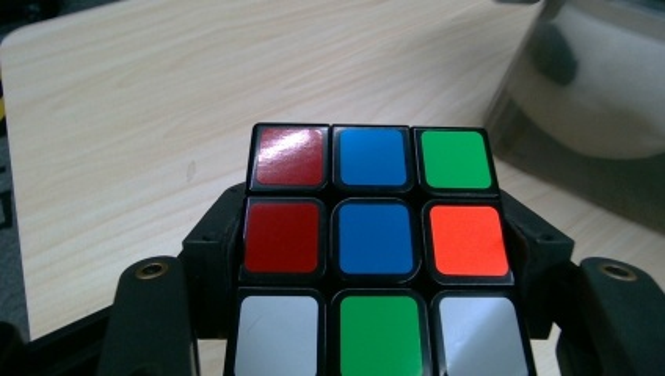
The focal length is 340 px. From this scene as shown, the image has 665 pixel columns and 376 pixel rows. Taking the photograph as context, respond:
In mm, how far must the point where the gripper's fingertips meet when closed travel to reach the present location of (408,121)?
170

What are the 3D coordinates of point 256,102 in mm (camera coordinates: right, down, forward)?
(-61, -69, 272)

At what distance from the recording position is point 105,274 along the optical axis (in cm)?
20.6

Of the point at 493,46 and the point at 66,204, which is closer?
the point at 66,204

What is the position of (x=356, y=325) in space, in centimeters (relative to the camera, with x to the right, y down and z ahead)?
(0.5, 2.7, 6.6)

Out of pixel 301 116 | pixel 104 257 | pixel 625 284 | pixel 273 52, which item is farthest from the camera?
pixel 273 52

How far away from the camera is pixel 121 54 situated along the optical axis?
0.966ft

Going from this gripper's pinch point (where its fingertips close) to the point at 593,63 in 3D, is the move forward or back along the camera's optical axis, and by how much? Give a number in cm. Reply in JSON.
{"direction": "forward", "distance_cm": 5.1}

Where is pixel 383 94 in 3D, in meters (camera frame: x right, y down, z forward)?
(0.041, -0.076, 0.277)

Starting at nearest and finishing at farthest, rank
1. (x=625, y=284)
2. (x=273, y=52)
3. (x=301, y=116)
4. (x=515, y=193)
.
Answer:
(x=625, y=284) < (x=515, y=193) < (x=301, y=116) < (x=273, y=52)

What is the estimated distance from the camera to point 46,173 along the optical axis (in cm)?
23.9

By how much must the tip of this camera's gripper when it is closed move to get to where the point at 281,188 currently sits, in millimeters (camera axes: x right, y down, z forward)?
(-22, -7, -33)

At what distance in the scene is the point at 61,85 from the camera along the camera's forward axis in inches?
10.93

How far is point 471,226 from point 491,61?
0.274m

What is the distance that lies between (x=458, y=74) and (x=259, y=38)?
0.586 ft

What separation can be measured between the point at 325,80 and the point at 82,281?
0.725 feet

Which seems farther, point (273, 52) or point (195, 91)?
point (273, 52)

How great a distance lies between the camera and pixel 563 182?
0.763 ft

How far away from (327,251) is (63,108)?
0.296m

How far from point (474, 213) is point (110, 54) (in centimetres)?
33.7

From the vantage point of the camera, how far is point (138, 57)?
293 millimetres

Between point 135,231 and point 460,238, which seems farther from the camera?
point 135,231

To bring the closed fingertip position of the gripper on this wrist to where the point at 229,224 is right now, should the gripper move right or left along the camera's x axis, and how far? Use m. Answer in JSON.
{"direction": "left", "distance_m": 0.032}

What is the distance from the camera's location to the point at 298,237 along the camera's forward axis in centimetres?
7.5

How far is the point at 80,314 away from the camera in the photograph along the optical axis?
196 mm

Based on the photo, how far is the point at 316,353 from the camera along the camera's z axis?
0.209 feet

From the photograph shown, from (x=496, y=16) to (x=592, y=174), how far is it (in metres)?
0.193
